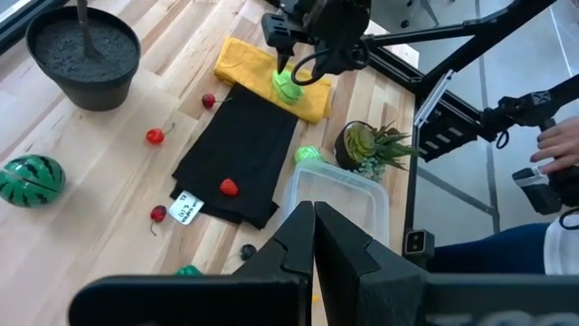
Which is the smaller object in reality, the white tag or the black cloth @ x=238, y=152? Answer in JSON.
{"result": "white tag"}
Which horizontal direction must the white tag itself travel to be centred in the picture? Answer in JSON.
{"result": "right"}
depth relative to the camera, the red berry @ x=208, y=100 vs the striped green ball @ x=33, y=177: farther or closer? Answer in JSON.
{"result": "farther"}
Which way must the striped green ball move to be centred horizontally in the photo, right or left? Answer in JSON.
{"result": "right"}
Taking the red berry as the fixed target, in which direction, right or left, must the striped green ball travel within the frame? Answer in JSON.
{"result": "right"}
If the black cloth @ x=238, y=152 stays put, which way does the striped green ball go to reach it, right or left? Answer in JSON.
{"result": "right"}
